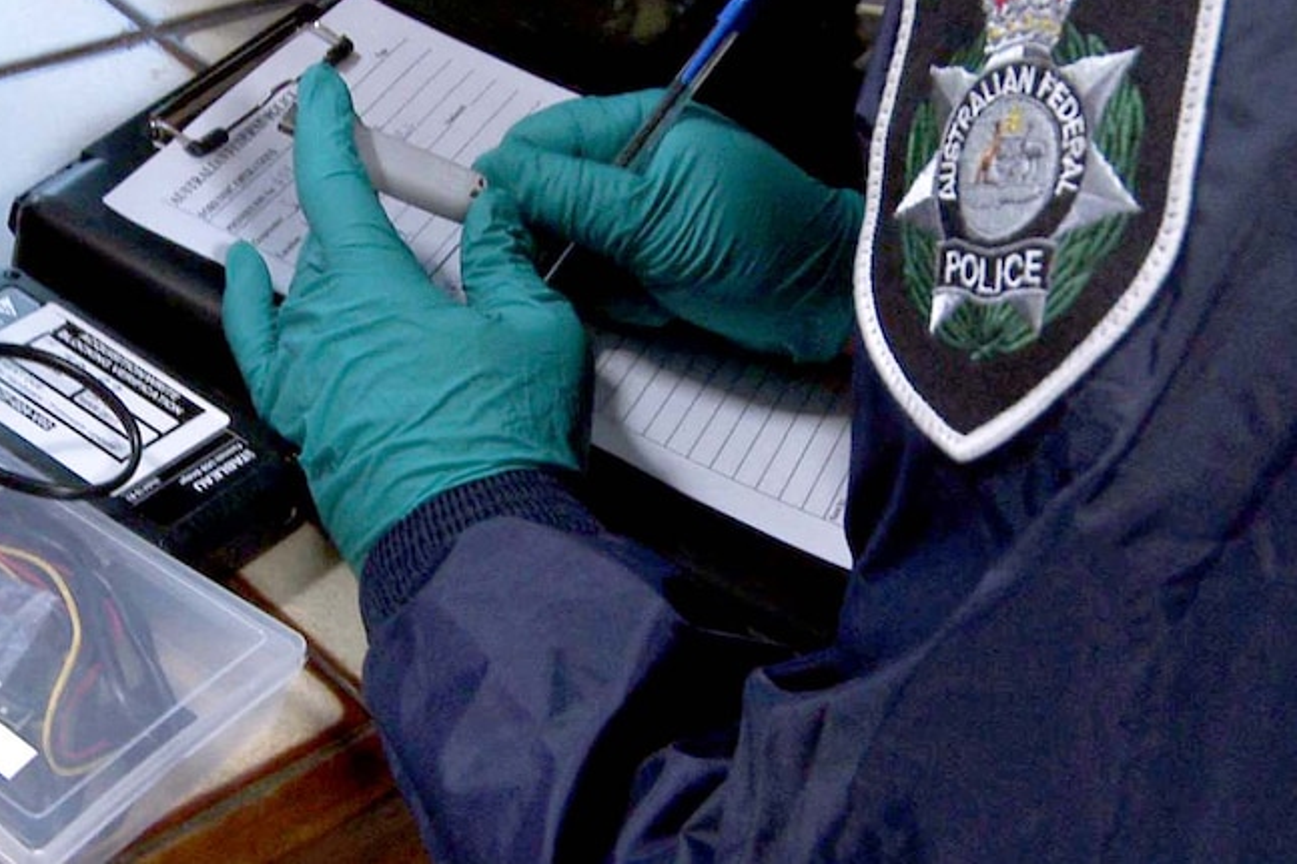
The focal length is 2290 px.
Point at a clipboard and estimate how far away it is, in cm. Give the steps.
Pixel: (197, 341)
Endpoints: (59, 173), (828, 618)
Apparent size = sqrt((828 - 59)^2 + (618 - 173)^2) = 888 px
Actual size ≈ 29.5 cm
Depth = focal length * actual size / apparent size = 2290 * 29.5 / 888 = 76.1 cm
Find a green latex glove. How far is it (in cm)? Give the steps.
Pixel: (399, 345)
Endpoints: (303, 77), (488, 474)
Apparent size = sqrt((488 - 303)^2 + (474 - 77)^2) = 438 px
Actual size ≈ 13.8 cm
Depth = focal length * actual size / apparent size = 2290 * 13.8 / 438 = 72.2 cm
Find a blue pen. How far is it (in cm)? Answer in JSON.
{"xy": [692, 75], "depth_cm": 78.9}
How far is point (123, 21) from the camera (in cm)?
92.2
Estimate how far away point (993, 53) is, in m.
0.544
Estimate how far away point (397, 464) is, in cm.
70.2
